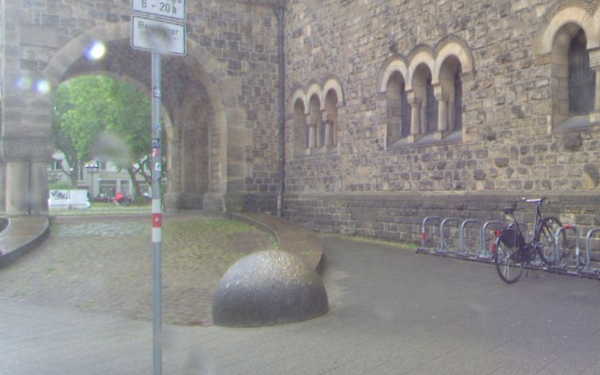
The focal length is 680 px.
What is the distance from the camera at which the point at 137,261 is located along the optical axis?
12697 mm

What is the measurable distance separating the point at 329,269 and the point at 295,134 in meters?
9.48

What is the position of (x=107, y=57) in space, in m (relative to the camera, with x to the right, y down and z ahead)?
(-6.10, -4.05, 23.77)

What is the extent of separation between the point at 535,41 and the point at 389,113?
5053mm

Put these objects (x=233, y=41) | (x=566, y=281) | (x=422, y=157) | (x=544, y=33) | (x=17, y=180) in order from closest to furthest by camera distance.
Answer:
(x=566, y=281) < (x=544, y=33) < (x=422, y=157) < (x=17, y=180) < (x=233, y=41)

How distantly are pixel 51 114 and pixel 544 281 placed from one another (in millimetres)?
13736

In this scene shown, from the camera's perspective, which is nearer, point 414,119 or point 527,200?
point 527,200

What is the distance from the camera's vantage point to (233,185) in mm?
20427

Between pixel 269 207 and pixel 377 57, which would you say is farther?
pixel 269 207

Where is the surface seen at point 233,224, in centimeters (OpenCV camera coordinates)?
(-167, 93, 1848)

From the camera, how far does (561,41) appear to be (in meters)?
10.6

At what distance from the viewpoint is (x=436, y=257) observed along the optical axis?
39.8 ft

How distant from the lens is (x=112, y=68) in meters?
25.1

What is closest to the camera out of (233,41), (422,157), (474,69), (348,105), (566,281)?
(566,281)

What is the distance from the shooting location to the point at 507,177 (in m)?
11.6

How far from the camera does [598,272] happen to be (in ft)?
29.9

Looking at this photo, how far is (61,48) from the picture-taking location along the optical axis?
18.7 m

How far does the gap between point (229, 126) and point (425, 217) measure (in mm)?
8297

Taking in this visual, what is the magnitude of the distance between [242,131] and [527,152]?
10.9 meters

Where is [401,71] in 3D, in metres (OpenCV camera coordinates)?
(2.24, -2.45, 14.88)

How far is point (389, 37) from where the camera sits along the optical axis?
15431 millimetres

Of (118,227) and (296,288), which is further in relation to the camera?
(118,227)

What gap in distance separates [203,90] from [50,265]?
33.9 feet
